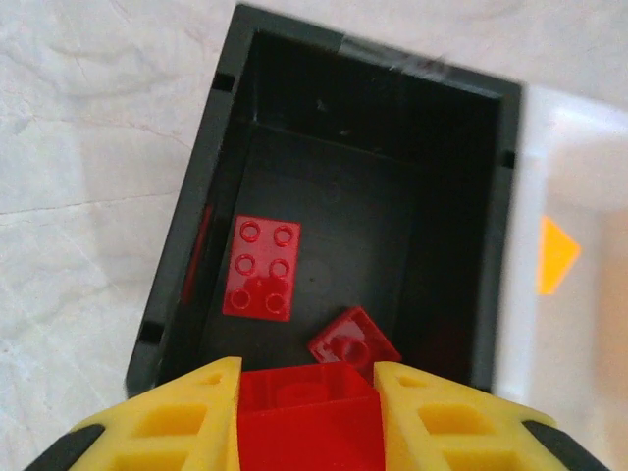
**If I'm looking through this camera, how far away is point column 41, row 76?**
20.8 centimeters.

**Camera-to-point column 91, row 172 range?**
20.3 centimeters.

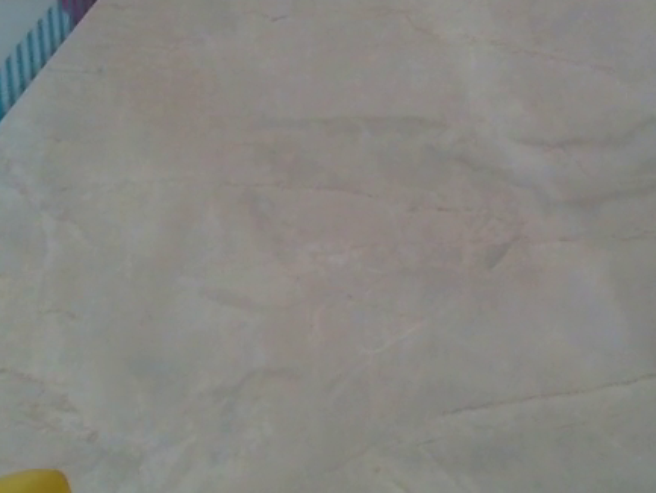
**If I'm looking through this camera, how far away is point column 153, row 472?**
16.8 centimeters.

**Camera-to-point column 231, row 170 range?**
23.7 centimeters.

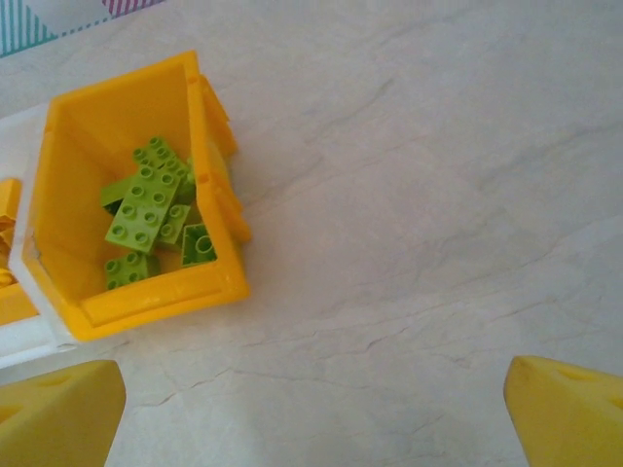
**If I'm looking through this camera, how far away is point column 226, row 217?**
23.8 centimeters.

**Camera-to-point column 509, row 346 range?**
21.7 centimeters.

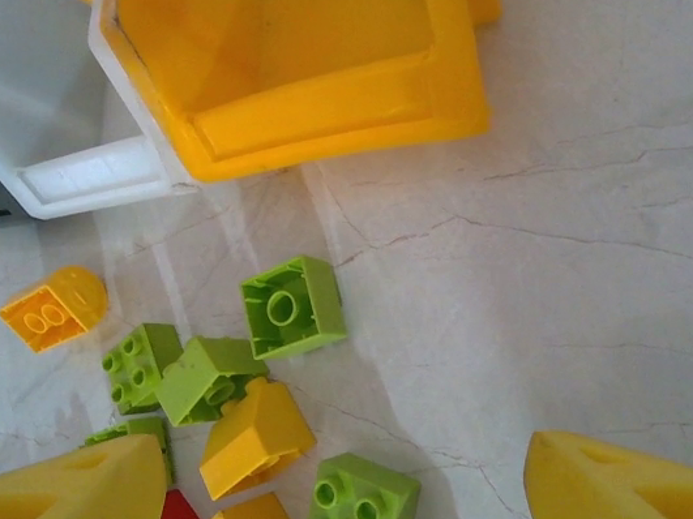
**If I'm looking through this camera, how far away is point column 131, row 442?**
8.3 centimeters.

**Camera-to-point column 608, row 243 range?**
16.2 centimeters.

